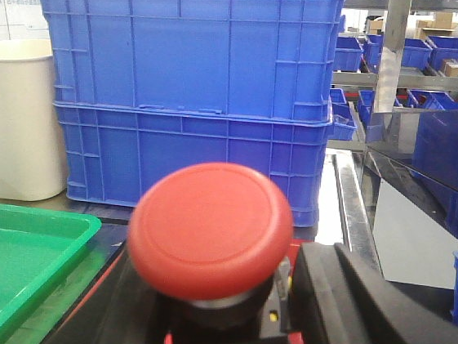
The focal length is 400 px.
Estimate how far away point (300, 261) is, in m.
0.105
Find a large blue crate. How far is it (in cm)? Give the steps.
Location: (239, 55)
Edges: (53, 51), (333, 59)
Apparent span = √((333 − 53)² + (59 − 51)²) = 280 px
Actual span ≈ 39.5 cm
Depth = focal length × actual span ÷ apparent span = 400 × 39.5 ÷ 280 = 56.4 cm
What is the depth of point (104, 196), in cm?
65.7
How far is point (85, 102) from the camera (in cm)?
60.8
